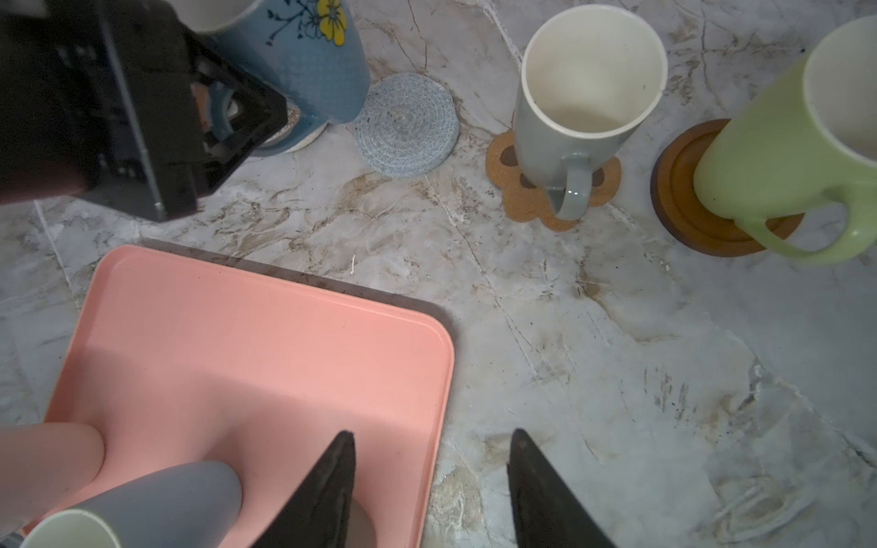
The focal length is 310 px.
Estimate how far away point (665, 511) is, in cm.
23.1
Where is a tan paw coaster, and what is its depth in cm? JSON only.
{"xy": [525, 200], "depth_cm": 27.7}
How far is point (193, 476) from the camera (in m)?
0.242
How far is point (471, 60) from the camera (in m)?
0.313
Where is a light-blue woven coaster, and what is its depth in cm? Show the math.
Location: (406, 130)
Edges: (385, 174), (430, 79)
Span in pixels = sqrt((430 - 385)**2 + (174 - 79)**2) = 105 px
Real span ~ 10.2 cm
Depth = focal length * real span / span in pixels = 310 * 10.2 / 105 = 30.1 cm
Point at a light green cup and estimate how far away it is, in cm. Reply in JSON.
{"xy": [790, 158], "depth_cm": 17.3}
